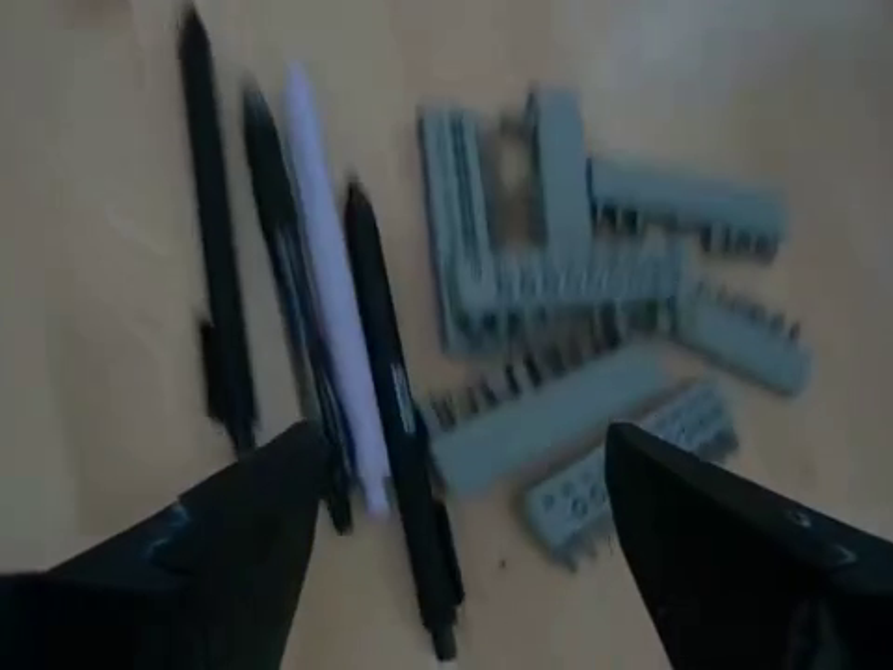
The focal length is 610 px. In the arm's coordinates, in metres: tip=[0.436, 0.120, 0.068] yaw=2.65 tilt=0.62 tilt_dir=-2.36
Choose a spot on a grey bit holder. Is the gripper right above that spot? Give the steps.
Grey bit holder: at (564, 501)
Going straight down, the gripper lands at: (391, 456)
Gap right in the image ≈ 0.053 m
Gap up in the image ≈ -0.012 m
Image right, in the arm's axes = (cos(yaw), sin(yaw)) = (cos(2.65), sin(2.65)) = (-0.882, 0.472)
Image up, in the arm's axes = (-sin(yaw), cos(yaw)) = (-0.472, -0.882)
Move = gap right × image right + gap up × image up = 0.053 × (-0.882, 0.472) + (-0.012) × (-0.472, -0.882) = (-0.041, 0.036) m
Target = tip + move = (0.436, 0.120) + (-0.041, 0.036) = (0.395, 0.156) m
Length of the move = √((-0.041)² + 0.036²) = 0.055 m
Lined up (within 0.02 m)? 0.055 ≥ 0.02, so no
